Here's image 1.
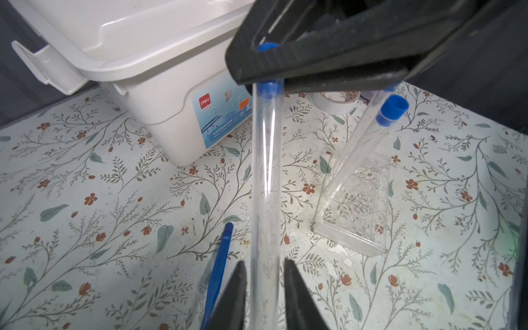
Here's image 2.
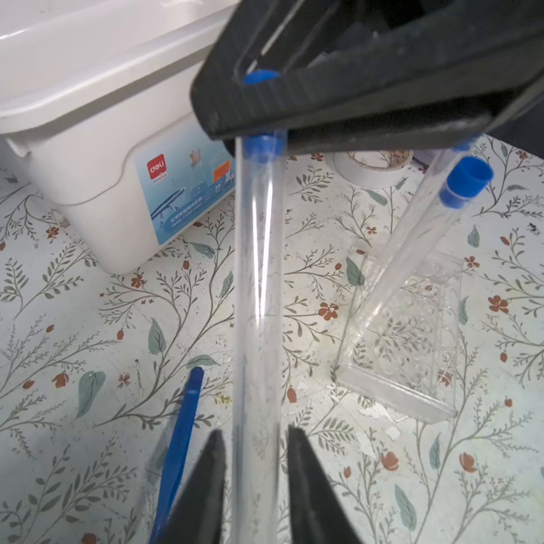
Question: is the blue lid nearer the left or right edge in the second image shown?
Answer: Right

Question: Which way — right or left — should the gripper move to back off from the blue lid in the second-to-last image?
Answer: Left

